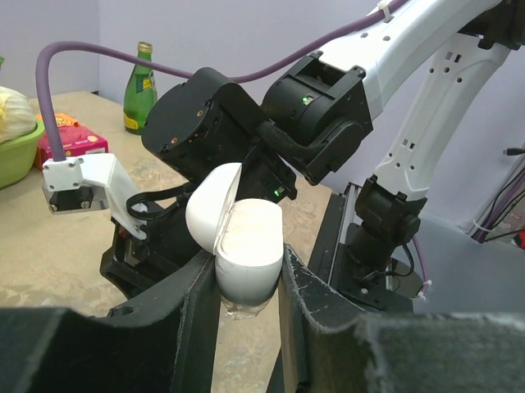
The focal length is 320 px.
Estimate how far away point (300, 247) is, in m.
0.523
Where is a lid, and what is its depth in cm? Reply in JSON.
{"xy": [210, 204], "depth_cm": 11.5}
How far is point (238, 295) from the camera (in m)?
0.112
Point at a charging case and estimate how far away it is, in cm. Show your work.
Location: (241, 231)
Endpoints: (211, 173), (272, 293)
Span in pixels = √((272 - 211)² + (293 - 173)²) = 135 px
Physical span ≈ 5.2 cm
Depth = focal length × physical span / span in pixels = 320 × 5.2 / 135 = 12.3 cm
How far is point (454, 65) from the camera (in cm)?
34.1
